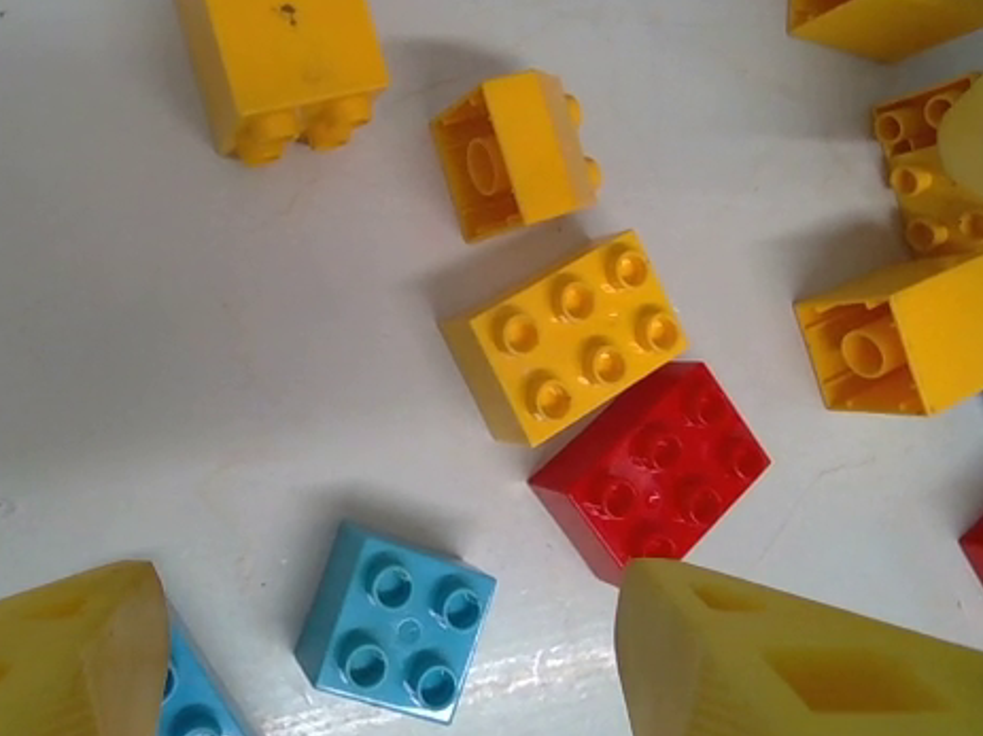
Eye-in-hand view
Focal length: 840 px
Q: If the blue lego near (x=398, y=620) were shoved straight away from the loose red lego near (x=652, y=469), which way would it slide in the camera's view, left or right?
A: left
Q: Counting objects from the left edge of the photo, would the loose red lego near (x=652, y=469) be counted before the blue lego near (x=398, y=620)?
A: no
